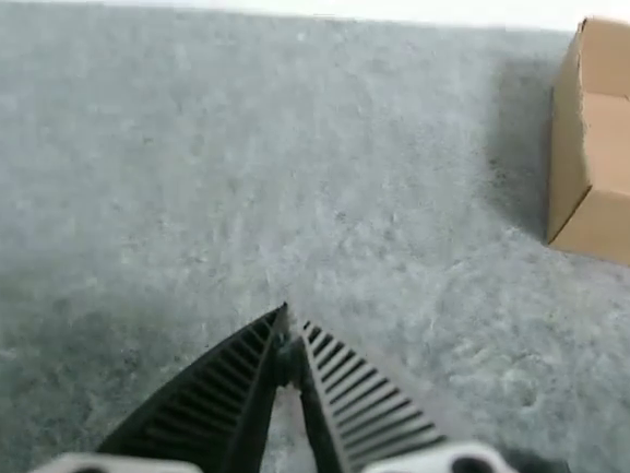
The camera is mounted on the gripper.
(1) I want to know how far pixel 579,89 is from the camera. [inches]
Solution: 10.9
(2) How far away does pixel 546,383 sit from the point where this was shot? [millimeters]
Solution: 221
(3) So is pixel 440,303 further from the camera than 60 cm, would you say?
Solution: no
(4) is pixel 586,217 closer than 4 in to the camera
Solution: no
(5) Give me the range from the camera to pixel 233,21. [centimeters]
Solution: 39.9
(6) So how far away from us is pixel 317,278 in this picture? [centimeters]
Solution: 25.3
